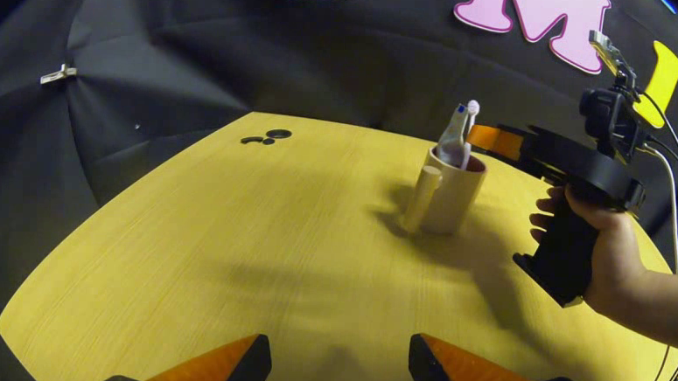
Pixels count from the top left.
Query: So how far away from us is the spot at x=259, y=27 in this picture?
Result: roughly 47.1 cm
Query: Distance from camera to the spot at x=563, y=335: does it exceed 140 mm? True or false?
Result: true
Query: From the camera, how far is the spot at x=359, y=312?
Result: roughly 21.6 cm
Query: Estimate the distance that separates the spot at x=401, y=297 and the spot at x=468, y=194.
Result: roughly 15.3 cm
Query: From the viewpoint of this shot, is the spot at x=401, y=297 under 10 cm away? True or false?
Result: false
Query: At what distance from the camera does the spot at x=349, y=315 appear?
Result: roughly 21.2 cm
